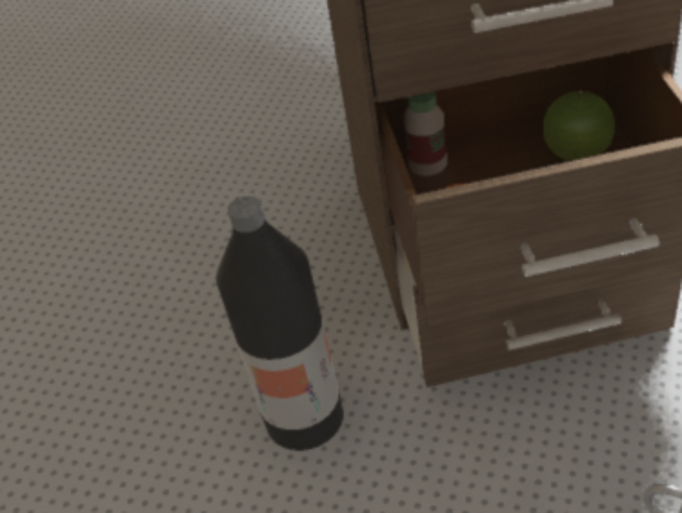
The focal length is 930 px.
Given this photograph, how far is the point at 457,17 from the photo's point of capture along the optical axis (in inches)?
32.78

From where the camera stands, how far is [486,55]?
34.01 inches

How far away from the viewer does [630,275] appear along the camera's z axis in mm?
889

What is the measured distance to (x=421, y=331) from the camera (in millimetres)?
972

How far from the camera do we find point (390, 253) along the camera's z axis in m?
1.03

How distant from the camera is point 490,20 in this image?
802 mm

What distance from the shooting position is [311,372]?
0.93m

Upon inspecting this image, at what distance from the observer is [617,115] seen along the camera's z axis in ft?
3.49

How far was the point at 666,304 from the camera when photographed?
3.332 feet

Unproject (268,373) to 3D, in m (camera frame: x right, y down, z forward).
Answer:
(-0.071, 0.116, 0.920)
